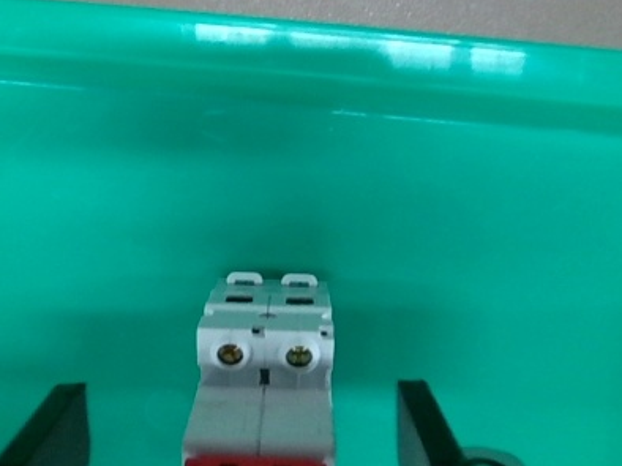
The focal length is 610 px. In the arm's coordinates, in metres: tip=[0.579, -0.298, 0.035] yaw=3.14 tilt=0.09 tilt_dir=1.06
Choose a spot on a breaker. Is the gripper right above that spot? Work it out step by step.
Breaker: pixel (258, 439)
Spot straight below the gripper: (241, 400)
Gap right in the image ≈ 0.007 m
Gap up in the image ≈ 0.005 m (measured in the arm's xy plane; from this camera angle, the point appears below the landing spot)
Image right, in the arm's axes = (cos(yaw), sin(yaw)) = (cos(3.14), sin(3.14)) = (-1.000, 0.002)
Image up, in the arm's axes = (-sin(yaw), cos(yaw)) = (-0.002, -1.000)
Move = gap right * image right + gap up * image up = 0.007 * (-1.000, 0.002) + 0.005 * (-0.002, -1.000) = (-0.007, -0.005) m
New position = tip + move = (0.579, -0.298) + (-0.007, -0.005) = (0.572, -0.303) m
Length of the move = sqrt((-0.007)^2 + (-0.005)^2) = 0.009 m
Lined up (within 0.02 m)? 0.009 < 0.02, so yes
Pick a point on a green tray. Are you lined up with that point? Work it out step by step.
Green tray: pixel (19, 184)
Spot straight below the gripper: (241, 400)
Gap right in the image ≈ -0.073 m
Gap up in the image ≈ 0.052 m
Image right, in the arm's axes = (cos(yaw), sin(yaw)) = (cos(3.14), sin(3.14)) = (-1.000, 0.002)
Image up, in the arm's axes = (-sin(yaw), cos(yaw)) = (-0.002, -1.000)
Move = gap right * image right + gap up * image up = -0.073 * (-1.000, 0.002) + 0.052 * (-0.002, -1.000) = (0.073, -0.052) m
New position = tip + move = (0.579, -0.298) + (0.073, -0.052) = (0.652, -0.350) m
Length of the move = sqrt(0.073^2 + (-0.052)^2) = 0.090 m
Lined up (within 0.02 m)? 0.090 >= 0.02, so no
